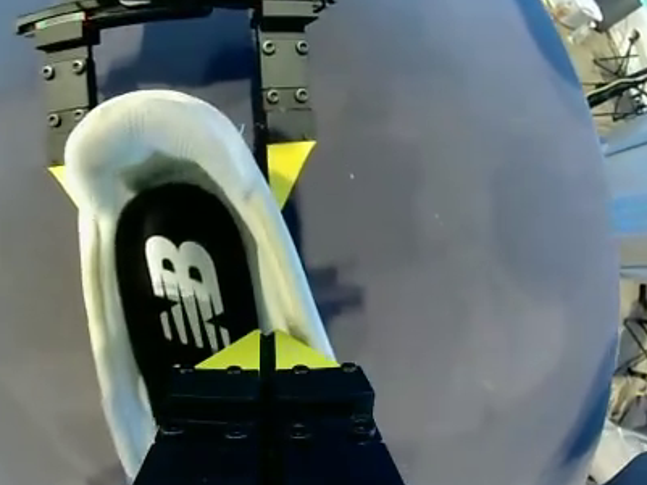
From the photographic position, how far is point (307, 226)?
190mm

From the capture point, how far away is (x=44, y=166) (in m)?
0.152

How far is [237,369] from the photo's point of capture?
9.0 cm

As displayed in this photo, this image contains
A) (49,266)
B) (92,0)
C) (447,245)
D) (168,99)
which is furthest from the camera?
(447,245)

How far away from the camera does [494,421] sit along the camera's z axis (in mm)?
224

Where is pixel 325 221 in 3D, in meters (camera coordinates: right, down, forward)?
(0.001, -0.012, 0.193)

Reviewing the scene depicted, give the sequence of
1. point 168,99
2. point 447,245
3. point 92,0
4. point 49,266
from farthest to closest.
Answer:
point 447,245 → point 49,266 → point 92,0 → point 168,99

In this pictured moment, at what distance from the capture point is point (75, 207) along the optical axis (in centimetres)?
15.9

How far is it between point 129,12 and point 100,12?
1.2cm

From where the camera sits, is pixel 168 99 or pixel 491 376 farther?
pixel 491 376

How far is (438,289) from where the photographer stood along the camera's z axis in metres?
0.210

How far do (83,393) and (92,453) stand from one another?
4.8 centimetres

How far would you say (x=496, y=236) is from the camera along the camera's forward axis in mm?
223

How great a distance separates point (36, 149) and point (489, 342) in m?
0.332

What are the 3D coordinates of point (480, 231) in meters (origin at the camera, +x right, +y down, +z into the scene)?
(0.109, -0.005, 0.219)

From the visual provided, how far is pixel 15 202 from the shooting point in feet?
0.481

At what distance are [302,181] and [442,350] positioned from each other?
0.143 meters

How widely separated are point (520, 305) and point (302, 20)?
239mm

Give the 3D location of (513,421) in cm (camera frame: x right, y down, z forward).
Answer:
(16.8, 15.6, 23.0)

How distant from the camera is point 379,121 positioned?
0.203 meters

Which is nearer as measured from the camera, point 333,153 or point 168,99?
point 168,99

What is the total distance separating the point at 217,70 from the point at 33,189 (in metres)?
0.139

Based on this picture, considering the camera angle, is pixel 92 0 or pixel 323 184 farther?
pixel 323 184
